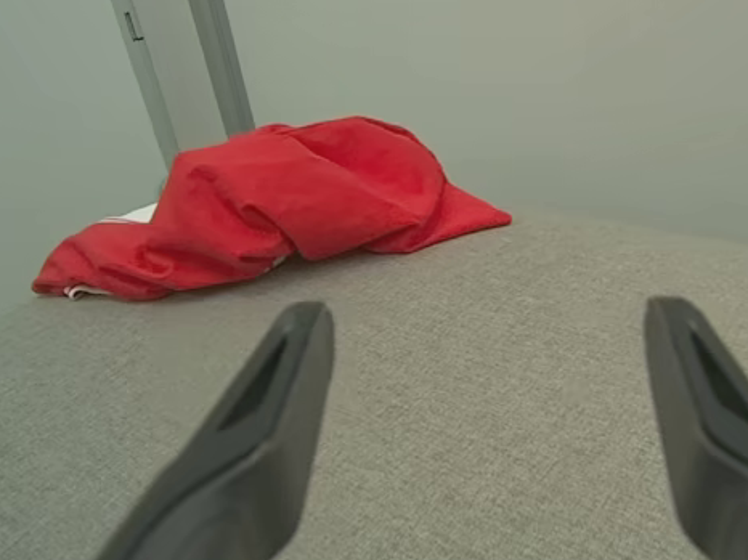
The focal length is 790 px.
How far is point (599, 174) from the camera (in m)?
0.779
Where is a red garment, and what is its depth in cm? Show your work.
Location: (321, 188)
Edges: (250, 134), (274, 265)
Apparent size = √((274 - 250)² + (265 - 134)²) = 133 px
Physical size ≈ 7.8 cm
Distance from the camera = focal length × physical size / apparent size = 790 × 7.8 / 133 = 46.3 cm
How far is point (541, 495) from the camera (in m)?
0.278
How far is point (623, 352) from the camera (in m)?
0.347
